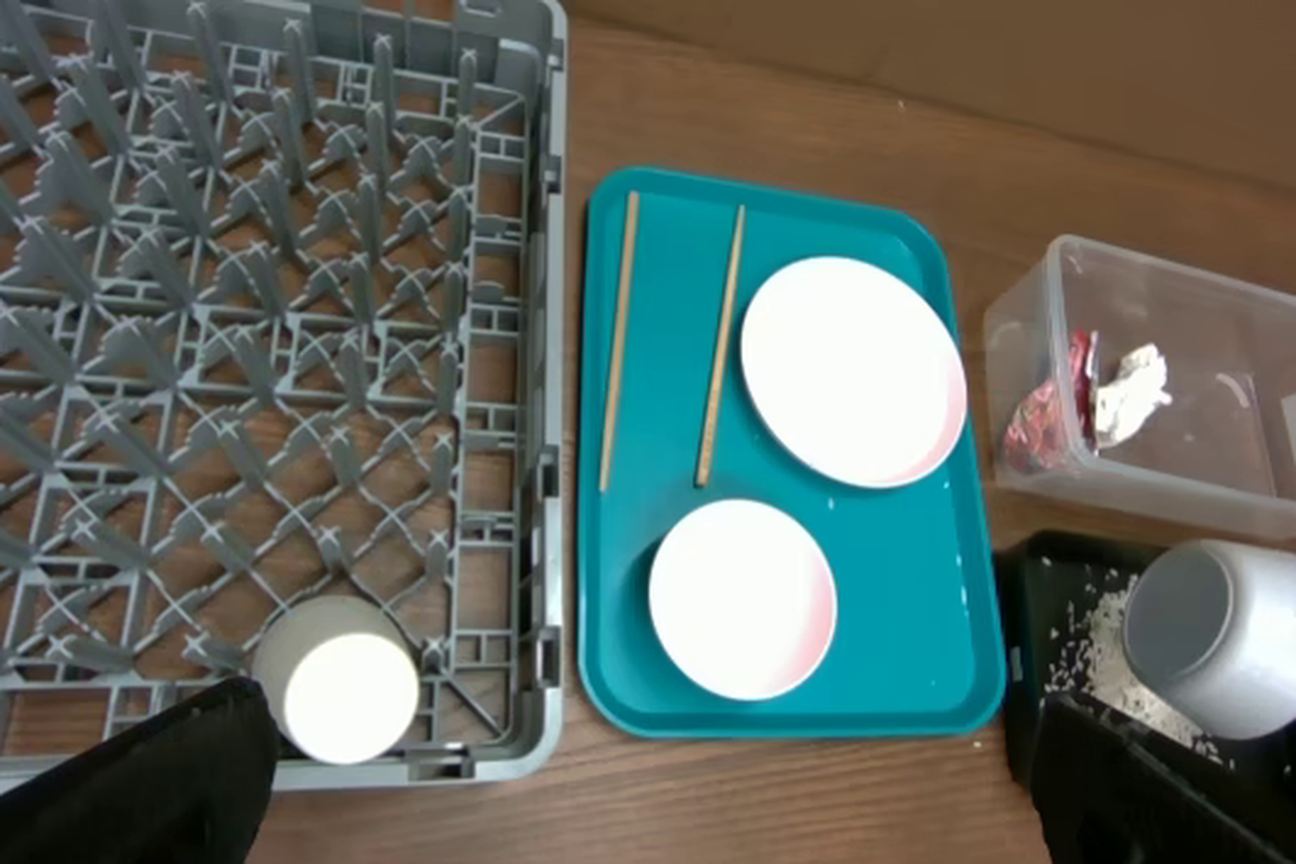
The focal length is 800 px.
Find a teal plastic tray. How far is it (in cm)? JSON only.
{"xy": [906, 682], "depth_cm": 54.2}
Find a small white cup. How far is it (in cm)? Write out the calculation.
Location: (1226, 655)
Endpoints: (1214, 733), (1245, 546)
Size in pixels = √((1245 - 1214)² + (733 - 546)²) = 190 px
Physical size ≈ 10.9 cm
Depth = focal length · physical size / size in pixels = 800 · 10.9 / 190 = 45.9 cm
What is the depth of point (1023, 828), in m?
0.53
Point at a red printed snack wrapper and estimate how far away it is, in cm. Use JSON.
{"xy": [1036, 430], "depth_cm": 57.8}
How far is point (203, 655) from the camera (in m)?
0.42
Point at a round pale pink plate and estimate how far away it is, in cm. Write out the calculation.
Location: (743, 596)
Endpoints: (673, 530), (812, 670)
Size in pixels = √((812 - 673)² + (670 - 530)²) = 197 px
Physical size ≈ 12.0 cm
Depth = focal length · physical size / size in pixels = 800 · 12.0 / 197 = 48.7 cm
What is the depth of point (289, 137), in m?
0.51
